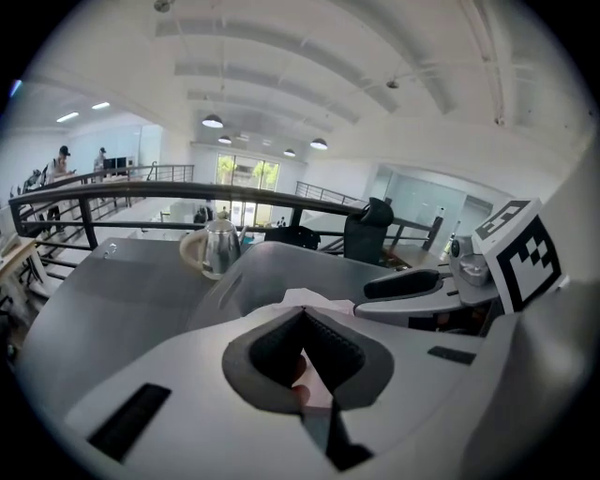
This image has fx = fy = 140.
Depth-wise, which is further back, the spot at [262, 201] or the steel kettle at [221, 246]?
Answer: The spot at [262, 201]
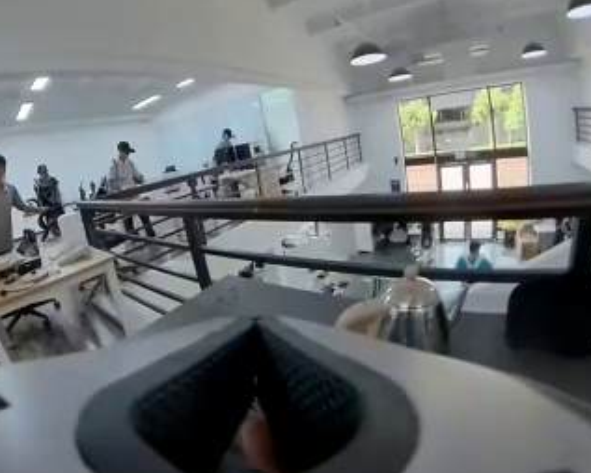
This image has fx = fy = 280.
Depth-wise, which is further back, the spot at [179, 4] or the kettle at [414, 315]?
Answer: The spot at [179, 4]
